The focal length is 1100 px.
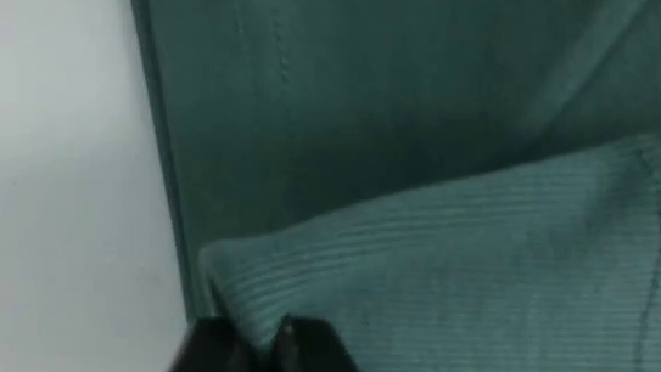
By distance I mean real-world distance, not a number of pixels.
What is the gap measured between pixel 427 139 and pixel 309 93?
0.021m

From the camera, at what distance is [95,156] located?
0.612 feet

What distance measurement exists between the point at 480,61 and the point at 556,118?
1.5 cm

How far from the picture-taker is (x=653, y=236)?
0.175 metres

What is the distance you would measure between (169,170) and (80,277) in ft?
0.082

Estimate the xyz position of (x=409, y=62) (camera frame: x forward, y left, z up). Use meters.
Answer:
(0.181, -0.013, 0.020)

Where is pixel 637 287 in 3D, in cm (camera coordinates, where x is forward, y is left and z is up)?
(17.5, -4.7, -1.5)

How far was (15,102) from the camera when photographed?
18.6 cm

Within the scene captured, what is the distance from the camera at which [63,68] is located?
18.5 cm

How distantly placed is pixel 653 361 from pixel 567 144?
36 millimetres

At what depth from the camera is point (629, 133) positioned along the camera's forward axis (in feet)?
0.594

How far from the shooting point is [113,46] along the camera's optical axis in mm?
184

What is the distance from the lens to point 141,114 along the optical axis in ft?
0.607

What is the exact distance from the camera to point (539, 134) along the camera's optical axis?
0.181 m

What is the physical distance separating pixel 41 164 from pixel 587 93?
9.2cm

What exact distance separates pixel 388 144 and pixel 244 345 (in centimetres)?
8.1

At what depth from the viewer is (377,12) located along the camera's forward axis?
0.591 feet

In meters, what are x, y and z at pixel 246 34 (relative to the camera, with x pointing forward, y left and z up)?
(0.181, 0.014, 0.025)
